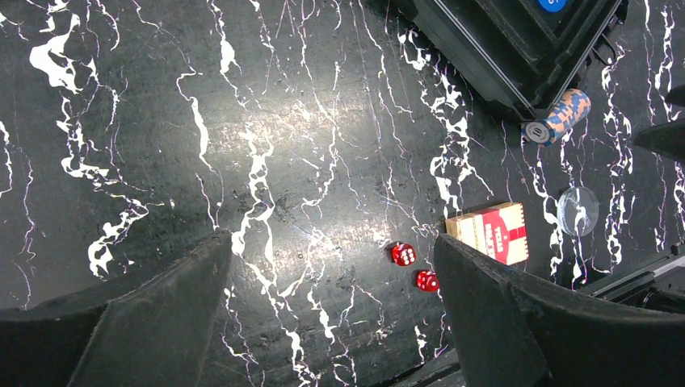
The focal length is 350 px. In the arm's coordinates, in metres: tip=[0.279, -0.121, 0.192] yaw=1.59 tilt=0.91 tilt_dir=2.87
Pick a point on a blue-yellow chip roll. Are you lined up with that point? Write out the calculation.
Blue-yellow chip roll: at (543, 132)
Spot straight below the gripper: (265, 213)
Error right in the image ~ 0.305 m
Error up in the image ~ 0.085 m
Image right, in the arm's axes = (cos(yaw), sin(yaw)) = (cos(1.59), sin(1.59)) = (-0.019, 1.000)
Image up, in the arm's axes = (-sin(yaw), cos(yaw)) = (-1.000, -0.019)
Move = error right * image right + error up * image up = 0.305 * (-0.019, 1.000) + 0.085 * (-1.000, -0.019) = (-0.091, 0.303) m
New position = tip + move = (0.279, -0.121) + (-0.091, 0.303) = (0.188, 0.182) m
Length of the move = sqrt((-0.091)**2 + 0.303**2) = 0.316 m
Lined up (within 0.02 m)? 0.316 >= 0.02, so no
